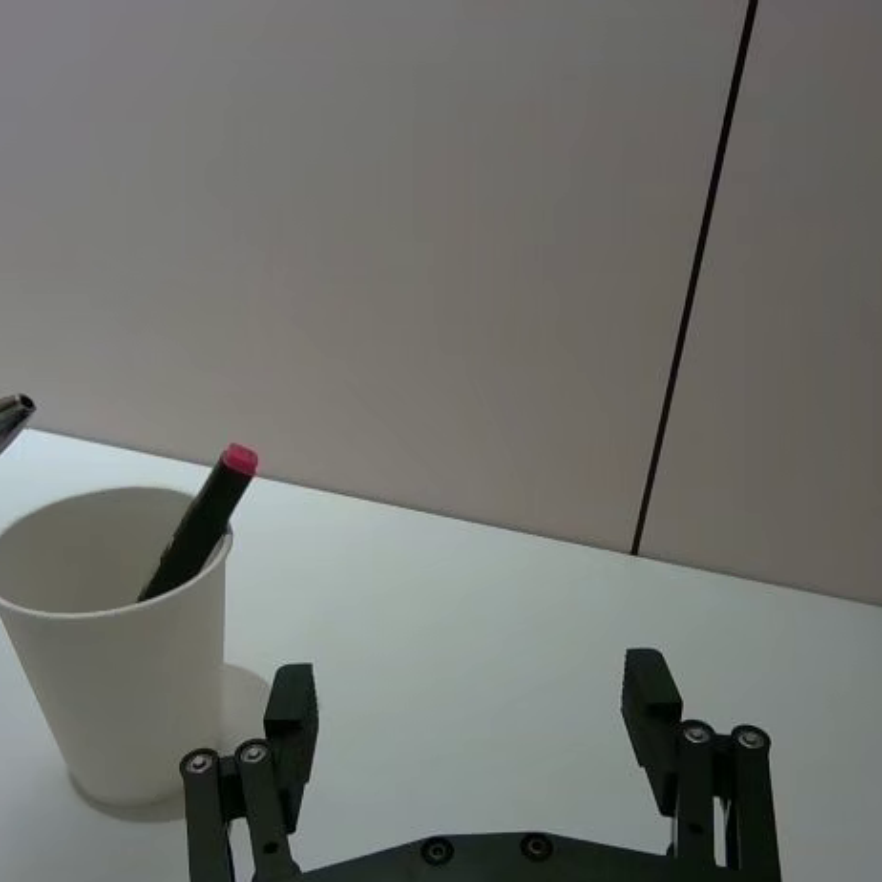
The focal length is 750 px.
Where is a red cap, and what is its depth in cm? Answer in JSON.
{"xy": [239, 461], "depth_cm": 28.2}
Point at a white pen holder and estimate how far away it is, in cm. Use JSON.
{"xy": [104, 640], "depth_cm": 25.5}
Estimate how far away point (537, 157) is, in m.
0.404
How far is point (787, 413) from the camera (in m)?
0.428
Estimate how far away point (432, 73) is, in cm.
39.9
